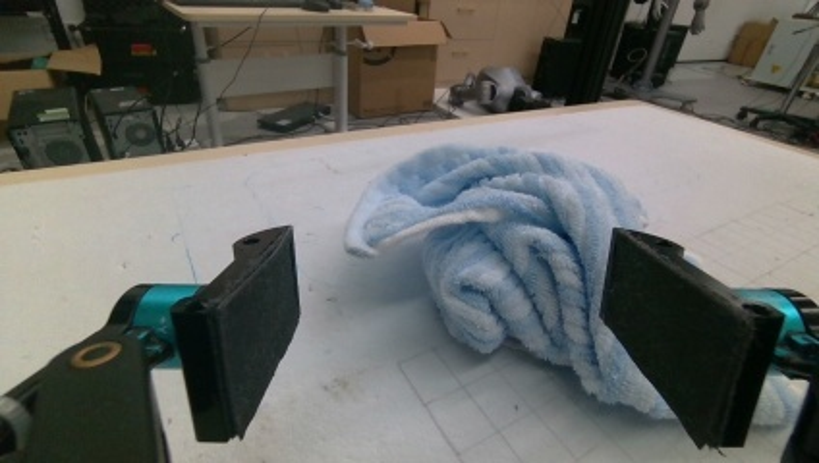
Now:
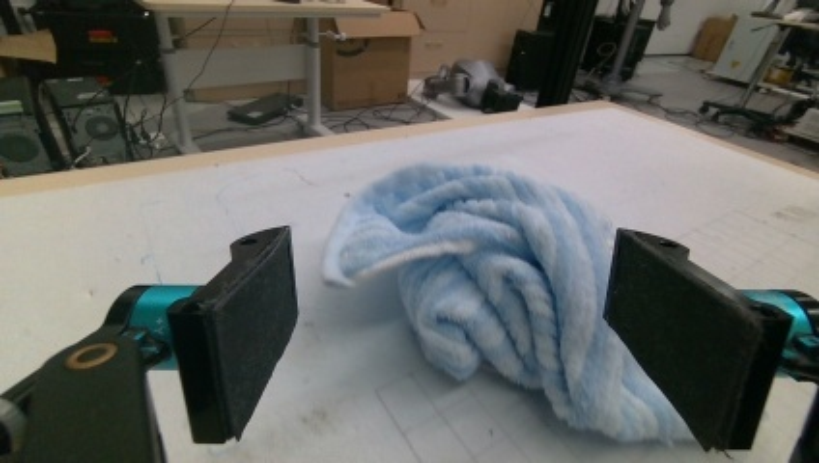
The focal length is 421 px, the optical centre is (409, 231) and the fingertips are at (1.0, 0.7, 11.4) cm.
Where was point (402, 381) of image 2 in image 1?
[425, 355]
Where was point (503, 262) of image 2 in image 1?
[530, 232]
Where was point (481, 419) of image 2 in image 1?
[507, 394]
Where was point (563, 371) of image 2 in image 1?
[592, 344]
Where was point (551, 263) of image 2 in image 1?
[579, 232]
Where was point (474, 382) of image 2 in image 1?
[499, 359]
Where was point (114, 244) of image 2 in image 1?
[147, 223]
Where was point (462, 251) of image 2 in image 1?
[487, 220]
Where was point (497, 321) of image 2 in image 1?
[523, 292]
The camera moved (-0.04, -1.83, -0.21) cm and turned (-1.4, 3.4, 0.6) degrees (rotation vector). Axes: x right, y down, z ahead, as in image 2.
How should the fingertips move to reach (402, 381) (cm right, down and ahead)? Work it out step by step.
In image 1: (425, 355)
Lens distortion: small
Without the rotation = (425, 355) rotated by (1.4, -3.4, -0.6) degrees = (401, 344)
Shift in y = 344 - 381 = -37 px
Pixels from centre = 344 - 231 = 113 px
Depth = (focal length * move down - pixels from centre * move ahead) / shift = (421 * (-1.83) - 113 * (-0.21)) / (-37) = (-770.43 - (-23.73)) / (-37) = -746.7 / (-37) = 20.2 cm
Right of the camera = (x - centre x) * depth / focal length = (402 - 409) * 20.2 / 421 = -0.3 cm
Down from the camera = (y - centre y) * depth / focal length = (381 - 231) * 20.2 / 421 = 7.2 cm
Offset = (right, down, depth) - fingertips = (-0.3, 7.2, 20.2) - (1.0, 0.7, 11.4) = (-1.3, 6.5, 8.8) cm
Between the fingers? no
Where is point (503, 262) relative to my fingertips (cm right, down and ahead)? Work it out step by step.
In image 1: (530, 232)
Lens distortion: small
Without the rotation = (530, 232) rotated by (1.4, -3.4, -0.6) degrees = (503, 221)
Shift in y = 221 - 262 = -41 px
Pixels from centre = 221 - 231 = -10 px
Depth = (focal length * move down - pixels from centre * move ahead) / shift = (421 * (-1.83) - (-10) * (-0.21)) / (-41) = (-770.43 - 2.1) / (-41) = -772.53 / (-41) = 18.8 cm
Right of the camera = (x - centre x) * depth / focal length = (503 - 409) * 18.8 / 421 = 4.2 cm
Down from the camera = (y - centre y) * depth / focal length = (262 - 231) * 18.8 / 421 = 1.4 cm
Offset = (right, down, depth) - fingertips = (4.2, 1.4, 18.8) - (1.0, 0.7, 11.4) = (3.2, 0.7, 7.4) cm
Between the fingers? no
